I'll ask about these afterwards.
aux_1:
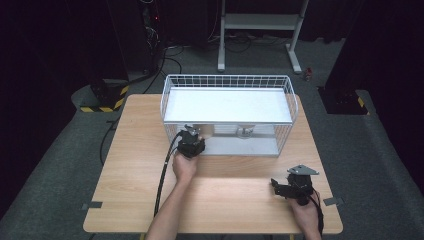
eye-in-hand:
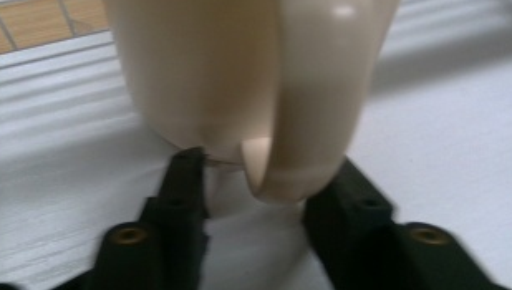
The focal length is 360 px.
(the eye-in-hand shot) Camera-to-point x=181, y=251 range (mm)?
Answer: 70 mm
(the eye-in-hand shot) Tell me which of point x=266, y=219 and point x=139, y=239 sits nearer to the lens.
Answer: Point x=139, y=239
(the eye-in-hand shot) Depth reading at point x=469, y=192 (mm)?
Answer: 123 mm
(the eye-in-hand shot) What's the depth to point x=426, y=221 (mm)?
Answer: 116 mm
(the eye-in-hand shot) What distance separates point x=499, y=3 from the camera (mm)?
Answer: 176 mm
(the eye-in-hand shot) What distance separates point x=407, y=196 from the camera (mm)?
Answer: 120 mm
